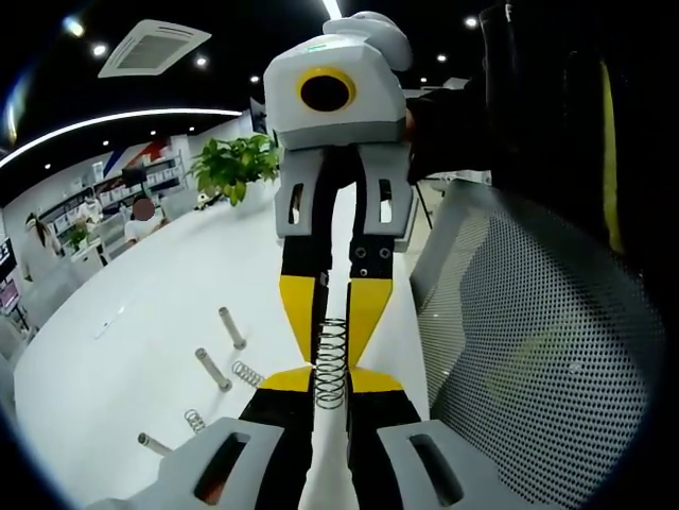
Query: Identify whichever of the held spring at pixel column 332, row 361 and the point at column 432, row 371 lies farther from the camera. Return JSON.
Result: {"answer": "point at column 432, row 371"}
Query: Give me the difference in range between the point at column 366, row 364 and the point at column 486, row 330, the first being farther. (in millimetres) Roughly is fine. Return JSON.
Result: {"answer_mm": 47}
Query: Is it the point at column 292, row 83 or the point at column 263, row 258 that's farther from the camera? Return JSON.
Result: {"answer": "point at column 263, row 258"}
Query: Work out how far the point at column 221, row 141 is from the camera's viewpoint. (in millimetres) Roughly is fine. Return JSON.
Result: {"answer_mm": 707}
